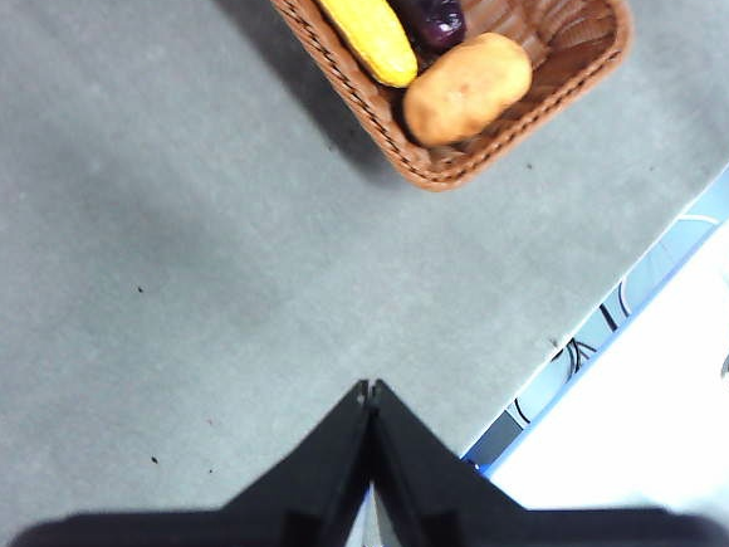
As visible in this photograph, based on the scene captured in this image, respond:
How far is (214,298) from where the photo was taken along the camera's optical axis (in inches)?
17.03

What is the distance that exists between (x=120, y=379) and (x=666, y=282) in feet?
1.513

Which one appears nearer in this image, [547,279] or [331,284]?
[331,284]

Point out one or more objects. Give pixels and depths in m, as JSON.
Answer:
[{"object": "pale floor", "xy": [663, 396], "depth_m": 0.474}]

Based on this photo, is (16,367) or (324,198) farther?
(324,198)

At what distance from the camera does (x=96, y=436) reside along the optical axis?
1.278 ft

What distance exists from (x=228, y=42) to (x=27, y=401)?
1.080ft

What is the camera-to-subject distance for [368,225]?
474 millimetres

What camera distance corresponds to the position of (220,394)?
412 millimetres

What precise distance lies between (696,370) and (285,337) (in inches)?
13.75

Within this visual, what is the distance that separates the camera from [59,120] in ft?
1.497

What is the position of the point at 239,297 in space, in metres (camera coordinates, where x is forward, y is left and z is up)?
(0.436, 0.095, -0.018)

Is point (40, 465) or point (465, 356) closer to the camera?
point (40, 465)

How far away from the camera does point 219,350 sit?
42.2cm

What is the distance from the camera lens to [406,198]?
488 mm

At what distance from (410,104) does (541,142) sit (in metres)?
0.157

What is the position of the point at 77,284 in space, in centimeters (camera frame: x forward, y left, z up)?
(41.9, 20.8, -0.8)

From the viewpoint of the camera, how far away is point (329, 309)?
17.58 inches
